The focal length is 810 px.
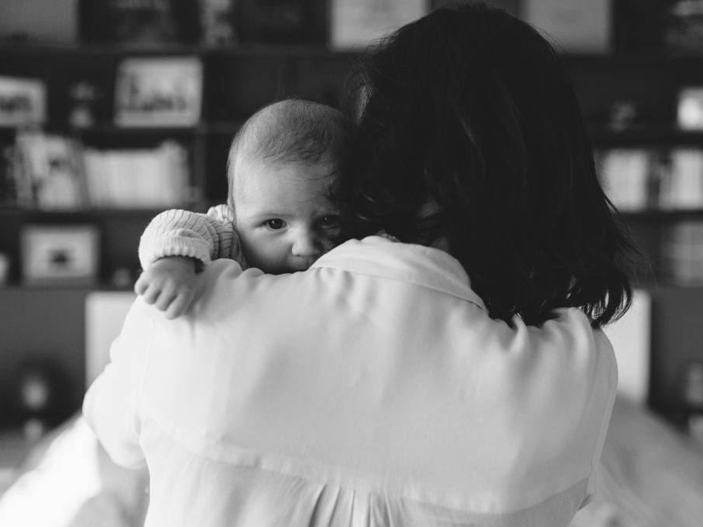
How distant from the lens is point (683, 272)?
12.1 feet

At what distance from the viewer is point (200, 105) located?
3.53 metres

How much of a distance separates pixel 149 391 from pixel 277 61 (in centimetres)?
324

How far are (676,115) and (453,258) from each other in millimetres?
3431

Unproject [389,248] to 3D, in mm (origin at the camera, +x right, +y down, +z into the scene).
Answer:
(34, -14, 716)

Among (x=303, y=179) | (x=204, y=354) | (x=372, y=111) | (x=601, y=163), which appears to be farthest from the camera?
(x=601, y=163)

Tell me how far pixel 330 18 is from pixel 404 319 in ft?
10.6

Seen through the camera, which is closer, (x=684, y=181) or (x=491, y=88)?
(x=491, y=88)

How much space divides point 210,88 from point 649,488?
2460mm

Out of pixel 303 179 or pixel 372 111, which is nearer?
pixel 372 111

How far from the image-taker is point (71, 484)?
238 centimetres

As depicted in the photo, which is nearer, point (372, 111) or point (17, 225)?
point (372, 111)

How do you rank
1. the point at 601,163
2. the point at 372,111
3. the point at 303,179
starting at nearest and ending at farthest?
the point at 372,111
the point at 303,179
the point at 601,163

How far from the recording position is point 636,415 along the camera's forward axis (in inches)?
123

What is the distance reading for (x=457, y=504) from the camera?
68 centimetres

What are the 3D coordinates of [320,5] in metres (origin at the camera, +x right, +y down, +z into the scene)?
(-0.14, -1.19, 3.72)

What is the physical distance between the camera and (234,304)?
0.68m

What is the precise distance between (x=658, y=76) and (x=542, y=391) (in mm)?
3514

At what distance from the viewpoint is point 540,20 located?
3.62m

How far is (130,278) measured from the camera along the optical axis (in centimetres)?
367

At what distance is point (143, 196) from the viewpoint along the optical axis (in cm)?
356

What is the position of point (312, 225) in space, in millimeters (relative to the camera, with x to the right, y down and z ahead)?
(-46, -45, 959)

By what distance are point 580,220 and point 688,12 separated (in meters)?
3.23
